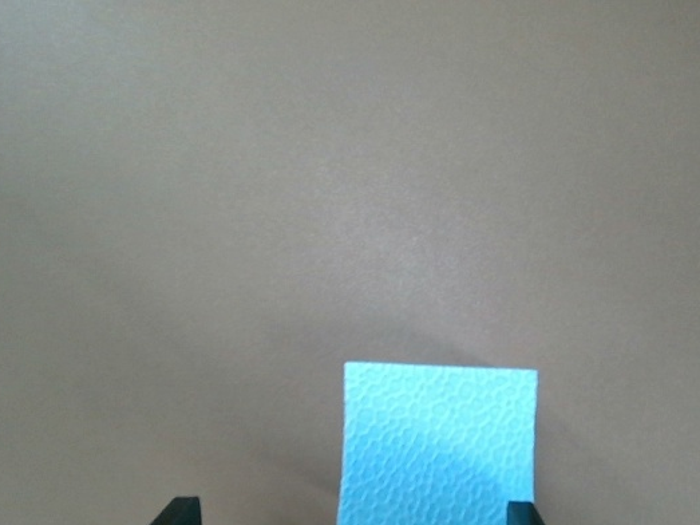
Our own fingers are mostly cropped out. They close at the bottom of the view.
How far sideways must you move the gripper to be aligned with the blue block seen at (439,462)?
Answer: 1.0 inches right
